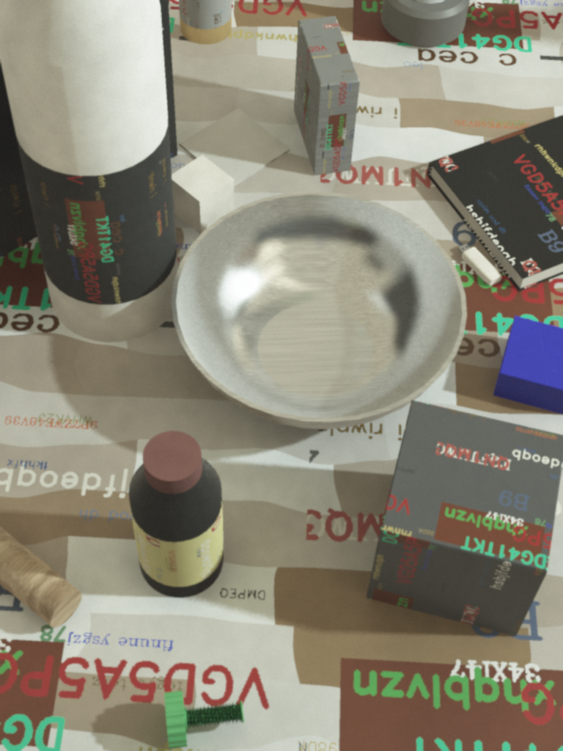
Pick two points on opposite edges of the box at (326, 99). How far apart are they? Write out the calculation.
Real span: about 11.1 cm
Opposite edges: (323, 173), (330, 17)
Span in pixels = sqrt((330 - 323)^2 + (173 - 17)^2) = 156 px
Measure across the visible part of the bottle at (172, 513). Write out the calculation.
Real span: about 4.8 cm
Opposite edges: (132, 515), (222, 512)
Span in pixels = sqrt((222 - 132)^2 + (515 - 512)^2) = 90 px
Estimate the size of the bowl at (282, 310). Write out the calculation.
Real span: about 18.4 cm
Opposite edges: (172, 310), (466, 310)
Span in pixels = 466 - 172 = 294 px
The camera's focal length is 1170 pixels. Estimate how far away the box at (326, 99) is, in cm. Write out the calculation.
Distance from the camera = focal length * real span / span in pixels = 1170 * 11.1 / 156 = 83.2 cm
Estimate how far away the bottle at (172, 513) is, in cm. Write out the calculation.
Distance from the camera = focal length * real span / span in pixels = 1170 * 4.8 / 90 = 62.4 cm
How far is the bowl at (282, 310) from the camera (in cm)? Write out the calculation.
Distance from the camera = focal length * real span / span in pixels = 1170 * 18.4 / 294 = 73.2 cm
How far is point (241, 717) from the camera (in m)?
0.620
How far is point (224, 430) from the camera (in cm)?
74.3
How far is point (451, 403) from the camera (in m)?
0.760
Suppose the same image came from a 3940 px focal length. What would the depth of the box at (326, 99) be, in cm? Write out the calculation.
Distance from the camera = focal length * real span / span in pixels = 3940 * 11.1 / 156 = 280.3 cm
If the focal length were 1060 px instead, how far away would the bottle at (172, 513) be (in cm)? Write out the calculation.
Distance from the camera = focal length * real span / span in pixels = 1060 * 4.8 / 90 = 56.5 cm
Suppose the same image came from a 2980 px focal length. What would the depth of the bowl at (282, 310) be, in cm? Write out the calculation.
Distance from the camera = focal length * real span / span in pixels = 2980 * 18.4 / 294 = 186.5 cm
